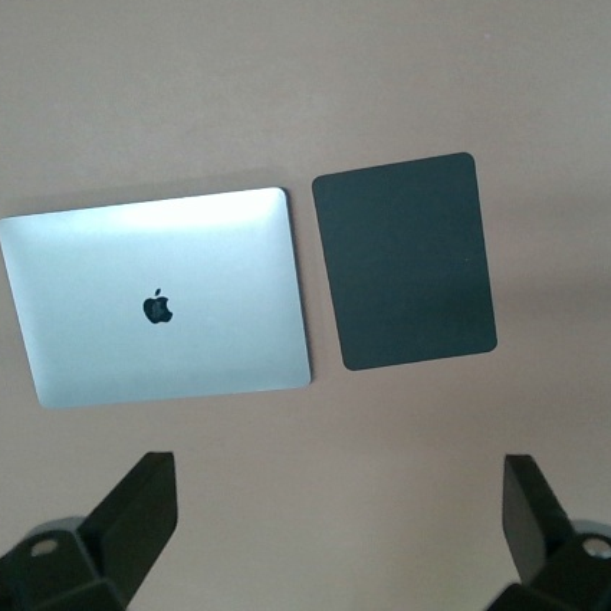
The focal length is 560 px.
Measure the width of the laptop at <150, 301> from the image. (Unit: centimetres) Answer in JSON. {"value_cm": 21.2}
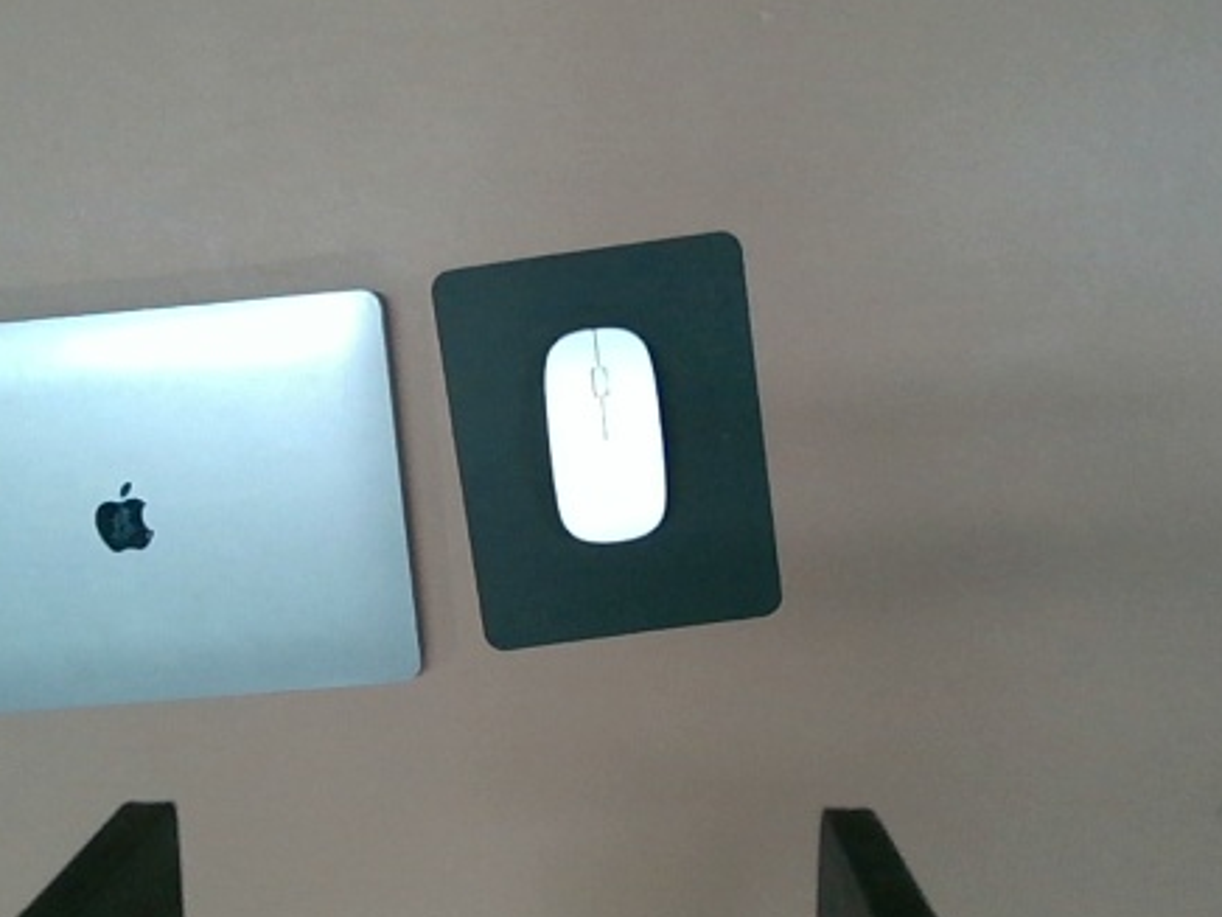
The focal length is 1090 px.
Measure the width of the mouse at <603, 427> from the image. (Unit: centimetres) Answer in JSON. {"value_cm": 5.7}
